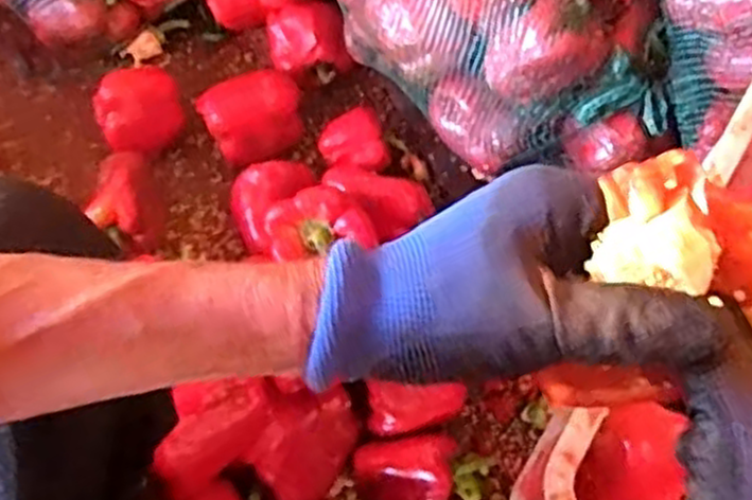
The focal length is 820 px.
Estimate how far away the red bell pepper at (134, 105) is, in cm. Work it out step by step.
Endpoints: (93, 110), (187, 111)
Physical size ≈ 10.4 cm
Apparent size = √((187 − 93)² + (111 − 110)²) = 94 px
Depth = focal length × physical size ÷ apparent size = 820 × 10.4 ÷ 94 = 90.7 cm
